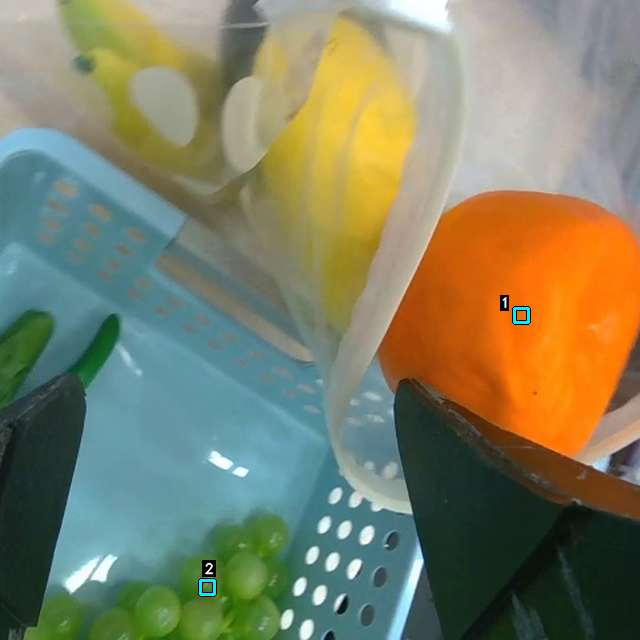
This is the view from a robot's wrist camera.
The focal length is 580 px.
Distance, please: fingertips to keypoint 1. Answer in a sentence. The distance separating keypoint 1 from the fingertips is 70 millimeters.
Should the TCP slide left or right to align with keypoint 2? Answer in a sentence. To grasp keypoint 2, the jaws have to slide left.
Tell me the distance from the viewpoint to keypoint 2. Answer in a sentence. The depth of keypoint 2 is 240 millimeters.
